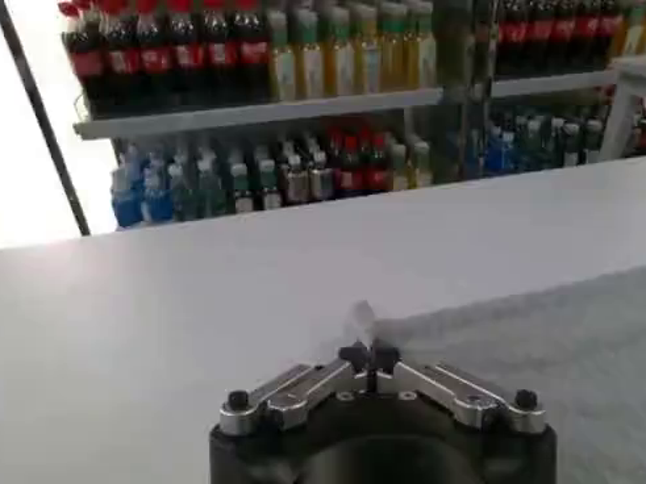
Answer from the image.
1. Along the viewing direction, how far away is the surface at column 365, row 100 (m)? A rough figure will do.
1.08 metres
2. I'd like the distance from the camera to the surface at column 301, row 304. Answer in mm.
268 millimetres
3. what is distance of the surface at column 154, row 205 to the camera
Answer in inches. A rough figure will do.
43 inches
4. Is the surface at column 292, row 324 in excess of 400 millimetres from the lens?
nope
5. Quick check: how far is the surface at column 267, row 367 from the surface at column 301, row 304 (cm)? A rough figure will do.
5 centimetres
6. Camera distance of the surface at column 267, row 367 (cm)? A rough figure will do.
22 centimetres
